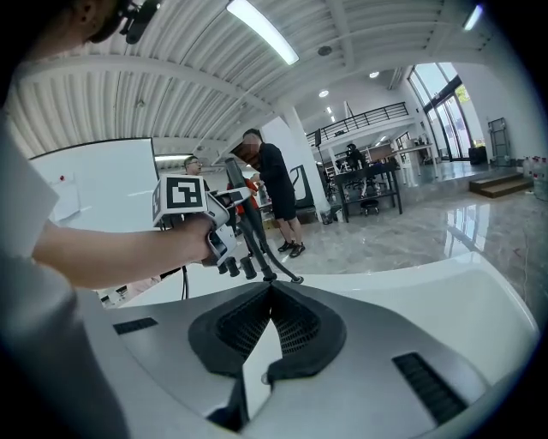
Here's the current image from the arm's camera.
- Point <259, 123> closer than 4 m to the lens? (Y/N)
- Y
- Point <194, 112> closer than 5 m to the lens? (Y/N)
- Y
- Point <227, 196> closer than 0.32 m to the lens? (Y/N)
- Y
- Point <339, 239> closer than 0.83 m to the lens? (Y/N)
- N
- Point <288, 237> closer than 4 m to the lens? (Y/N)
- Y
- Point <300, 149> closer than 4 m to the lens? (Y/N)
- Y
